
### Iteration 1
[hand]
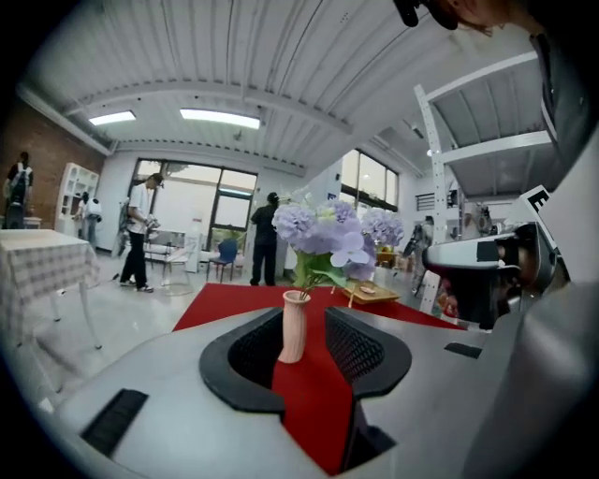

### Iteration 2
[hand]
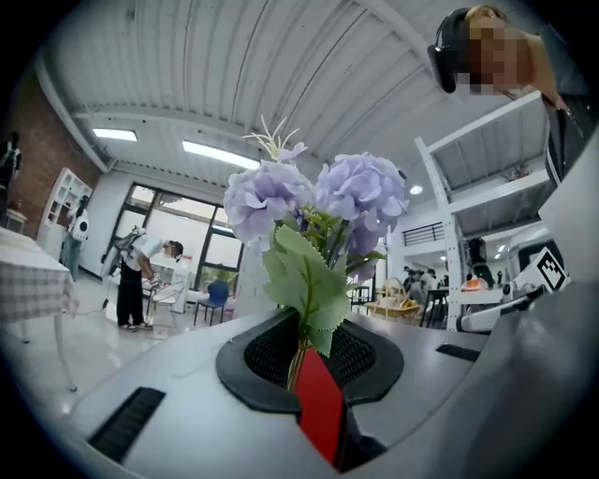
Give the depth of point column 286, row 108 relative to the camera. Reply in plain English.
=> The distance from the camera to point column 286, row 108 is 1.33m.
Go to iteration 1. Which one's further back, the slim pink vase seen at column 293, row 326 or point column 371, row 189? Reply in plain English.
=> From the camera's viewpoint, the farther of the slim pink vase seen at column 293, row 326 and point column 371, row 189 is point column 371, row 189.
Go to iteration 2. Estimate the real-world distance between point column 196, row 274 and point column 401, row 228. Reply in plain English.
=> Measured in 3D, the distance from point column 196, row 274 to point column 401, row 228 is 7.97m.
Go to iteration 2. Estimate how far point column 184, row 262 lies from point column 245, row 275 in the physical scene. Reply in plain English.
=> The straight-line distance between point column 245, row 275 and point column 184, row 262 is 1.19m.
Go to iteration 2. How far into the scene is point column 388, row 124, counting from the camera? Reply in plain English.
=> Looking through the camera, point column 388, row 124 is about 1.31m away.
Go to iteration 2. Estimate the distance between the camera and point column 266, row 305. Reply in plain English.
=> Judging by eye, point column 266, row 305 is 2.58m from the camera.
